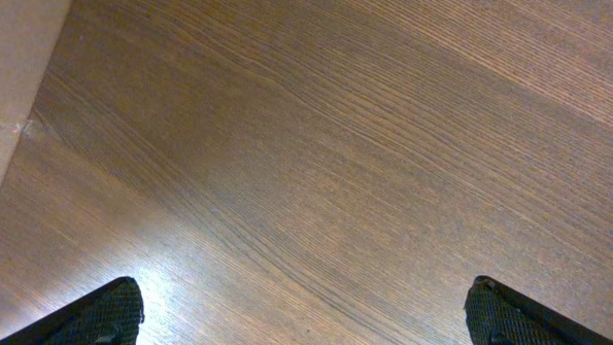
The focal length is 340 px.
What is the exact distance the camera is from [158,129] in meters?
0.374

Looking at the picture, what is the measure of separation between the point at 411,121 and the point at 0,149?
484 mm

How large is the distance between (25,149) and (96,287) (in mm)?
194

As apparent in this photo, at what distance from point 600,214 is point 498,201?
0.083 m

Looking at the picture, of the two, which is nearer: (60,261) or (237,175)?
(237,175)

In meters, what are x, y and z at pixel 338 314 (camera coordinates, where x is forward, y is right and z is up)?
(0.337, 0.032, -0.144)

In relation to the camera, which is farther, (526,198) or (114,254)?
(114,254)

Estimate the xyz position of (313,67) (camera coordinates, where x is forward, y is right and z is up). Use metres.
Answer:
(0.335, 0.007, 0.105)

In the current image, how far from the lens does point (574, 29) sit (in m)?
0.287

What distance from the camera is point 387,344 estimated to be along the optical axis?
32.8 centimetres

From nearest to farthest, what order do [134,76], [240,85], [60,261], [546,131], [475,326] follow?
[475,326] → [546,131] → [240,85] → [134,76] → [60,261]

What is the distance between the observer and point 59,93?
40.0 centimetres

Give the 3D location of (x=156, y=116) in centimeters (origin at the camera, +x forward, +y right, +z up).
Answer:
(37.4, -16.8, 6.2)

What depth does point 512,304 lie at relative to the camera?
0.246ft

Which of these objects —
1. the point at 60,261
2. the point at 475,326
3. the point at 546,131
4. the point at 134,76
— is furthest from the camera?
the point at 60,261

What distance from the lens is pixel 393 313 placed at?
0.326 meters

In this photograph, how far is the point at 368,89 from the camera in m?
0.324

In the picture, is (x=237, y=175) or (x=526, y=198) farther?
(x=237, y=175)

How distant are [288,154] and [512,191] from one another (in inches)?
8.36

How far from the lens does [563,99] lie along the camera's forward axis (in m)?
0.290

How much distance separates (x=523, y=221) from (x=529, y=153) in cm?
6.2

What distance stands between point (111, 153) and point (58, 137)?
0.258 ft

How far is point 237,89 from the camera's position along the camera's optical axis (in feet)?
1.156
